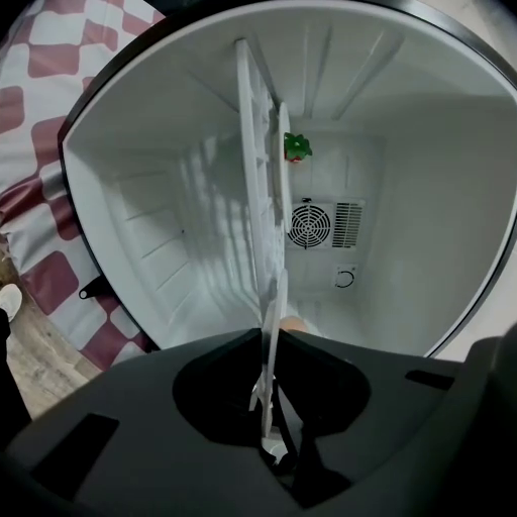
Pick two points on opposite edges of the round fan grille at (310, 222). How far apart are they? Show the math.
Physical span ≈ 8.1 cm
Opposite edges: (306, 248), (314, 205)
Span in the image = √((314 - 306)² + (248 - 205)²) = 44 px
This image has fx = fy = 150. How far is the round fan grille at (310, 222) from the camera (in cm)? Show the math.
Distance = focal length × physical span / span in the image = 150 × 8.1 / 44 = 27.6 cm
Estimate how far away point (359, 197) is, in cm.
23.0
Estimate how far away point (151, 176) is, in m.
0.201
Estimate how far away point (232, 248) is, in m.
0.329
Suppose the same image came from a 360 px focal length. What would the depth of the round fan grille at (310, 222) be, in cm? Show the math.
Distance = focal length × physical span / span in the image = 360 × 8.1 / 44 = 66.3 cm
